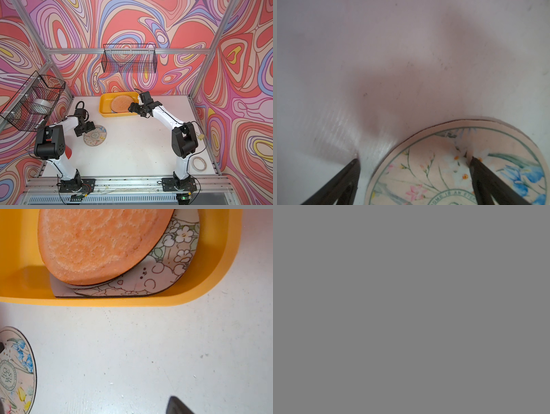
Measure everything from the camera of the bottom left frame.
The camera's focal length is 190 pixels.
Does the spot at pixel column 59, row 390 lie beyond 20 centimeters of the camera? yes
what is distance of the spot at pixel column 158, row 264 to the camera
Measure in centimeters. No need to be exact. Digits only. 23
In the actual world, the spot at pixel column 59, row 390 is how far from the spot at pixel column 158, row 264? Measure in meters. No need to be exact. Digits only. 0.24
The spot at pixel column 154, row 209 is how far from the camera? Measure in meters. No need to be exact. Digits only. 0.22
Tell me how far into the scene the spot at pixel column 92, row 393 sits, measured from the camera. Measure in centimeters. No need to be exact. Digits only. 28
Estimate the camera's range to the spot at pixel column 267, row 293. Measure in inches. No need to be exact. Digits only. 8
